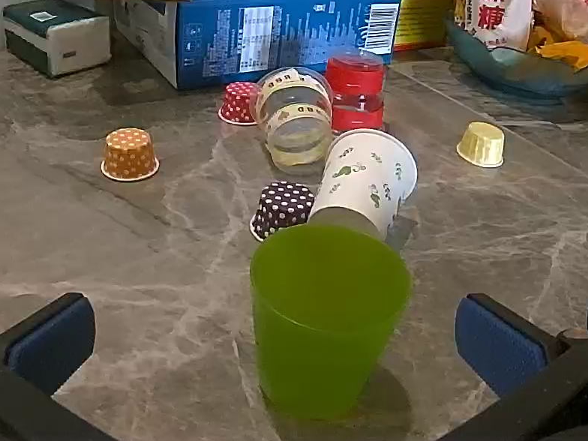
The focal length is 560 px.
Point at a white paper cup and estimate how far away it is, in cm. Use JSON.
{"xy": [371, 175], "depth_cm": 38.7}
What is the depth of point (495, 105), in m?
0.68
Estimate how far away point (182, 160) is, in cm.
49.9
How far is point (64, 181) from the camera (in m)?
0.45
